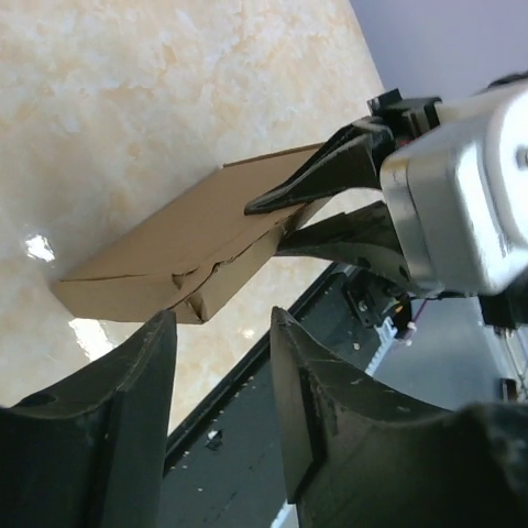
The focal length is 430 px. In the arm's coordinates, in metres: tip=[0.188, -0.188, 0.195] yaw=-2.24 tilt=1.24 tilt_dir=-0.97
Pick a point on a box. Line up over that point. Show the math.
Box: pixel (185, 261)
Spot straight below the gripper: (44, 347)
Gap right in the image ≈ 0.024 m
Gap up in the image ≈ 0.037 m
Image right, in the arm's axes = (cos(yaw), sin(yaw)) = (cos(-2.24), sin(-2.24)) = (-0.620, -0.784)
Image up, in the arm's axes = (-sin(yaw), cos(yaw)) = (0.784, -0.620)
Move = gap right * image right + gap up * image up = 0.024 * (-0.620, -0.784) + 0.037 * (0.784, -0.620) = (0.014, -0.042) m
Target = tip + move = (0.188, -0.188) + (0.014, -0.042) = (0.202, -0.230) m
Length of the move = sqrt(0.014^2 + (-0.042)^2) = 0.044 m
Lined up before the move (within 0.02 m)? 0.044 >= 0.02, so no
